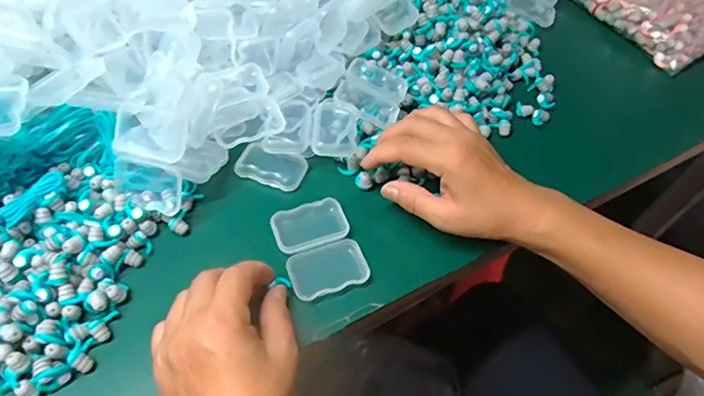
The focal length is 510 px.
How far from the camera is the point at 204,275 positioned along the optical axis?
328 millimetres

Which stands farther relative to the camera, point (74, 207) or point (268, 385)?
point (74, 207)

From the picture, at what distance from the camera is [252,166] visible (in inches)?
16.25

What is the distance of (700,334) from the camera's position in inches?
12.80

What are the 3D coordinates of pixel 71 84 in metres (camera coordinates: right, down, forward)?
(-0.209, -0.085, 0.377)

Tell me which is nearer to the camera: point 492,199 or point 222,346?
point 222,346

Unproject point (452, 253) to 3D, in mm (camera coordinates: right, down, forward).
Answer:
(76, 42, 382)

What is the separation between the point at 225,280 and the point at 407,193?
0.487 ft

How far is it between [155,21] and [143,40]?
20 millimetres

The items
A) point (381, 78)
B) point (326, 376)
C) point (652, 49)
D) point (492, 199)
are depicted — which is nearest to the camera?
point (492, 199)

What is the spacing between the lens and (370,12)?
472 mm

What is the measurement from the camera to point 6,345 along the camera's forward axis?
0.310 meters

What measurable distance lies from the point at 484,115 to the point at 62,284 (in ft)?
1.213

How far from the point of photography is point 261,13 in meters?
0.434

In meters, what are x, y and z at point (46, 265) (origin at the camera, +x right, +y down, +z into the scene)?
(-0.205, 0.045, 0.338)

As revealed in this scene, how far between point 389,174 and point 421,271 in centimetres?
9.0

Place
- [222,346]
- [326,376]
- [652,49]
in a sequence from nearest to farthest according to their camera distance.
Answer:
1. [222,346]
2. [652,49]
3. [326,376]

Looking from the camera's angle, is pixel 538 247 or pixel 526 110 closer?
pixel 538 247

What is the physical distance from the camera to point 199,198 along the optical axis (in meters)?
0.403

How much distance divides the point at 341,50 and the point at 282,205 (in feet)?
0.534

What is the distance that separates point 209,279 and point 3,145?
0.181 meters

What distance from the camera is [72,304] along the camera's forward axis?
0.335 meters

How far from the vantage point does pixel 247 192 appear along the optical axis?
41.9 centimetres
